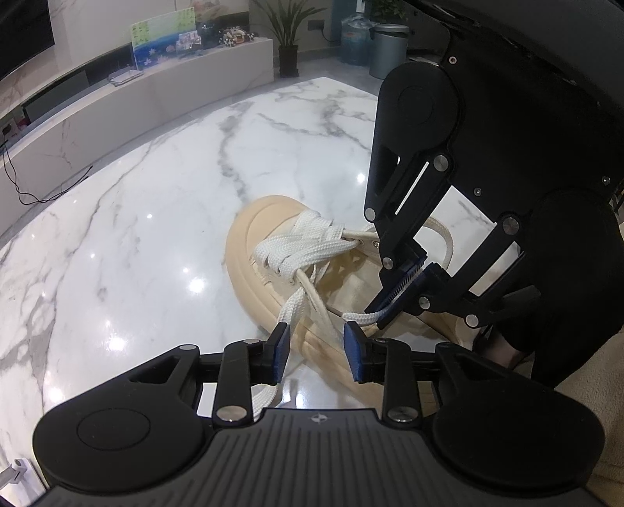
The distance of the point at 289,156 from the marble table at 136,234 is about 0.241 metres.
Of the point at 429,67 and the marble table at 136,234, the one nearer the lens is the point at 429,67.
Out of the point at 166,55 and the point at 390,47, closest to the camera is the point at 166,55.
